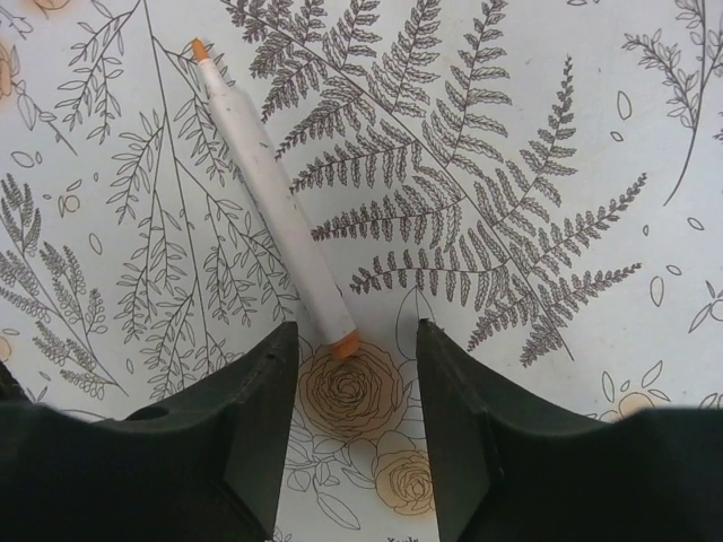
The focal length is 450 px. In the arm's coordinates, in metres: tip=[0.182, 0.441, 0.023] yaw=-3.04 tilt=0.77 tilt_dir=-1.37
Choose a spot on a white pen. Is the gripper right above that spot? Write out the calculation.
White pen: pixel (234, 115)
Where the gripper would land: (359, 329)
Offset right in the image ≈ -0.041 m
Offset up in the image ≈ 0.072 m
Image right, in the arm's axes = (cos(yaw), sin(yaw)) = (cos(-3.04), sin(-3.04)) = (-0.995, -0.101)
Image up, in the arm's axes = (-sin(yaw), cos(yaw)) = (0.101, -0.995)
Move = offset right × image right + offset up × image up = -0.041 × (-0.995, -0.101) + 0.072 × (0.101, -0.995) = (0.048, -0.067) m
Target = tip + move = (0.182, 0.441) + (0.048, -0.067) = (0.230, 0.374) m
Distance to move = √(0.048² + (-0.067)²) = 0.082 m
Lined up (within 0.02 m)? 0.082 ≥ 0.02, so no
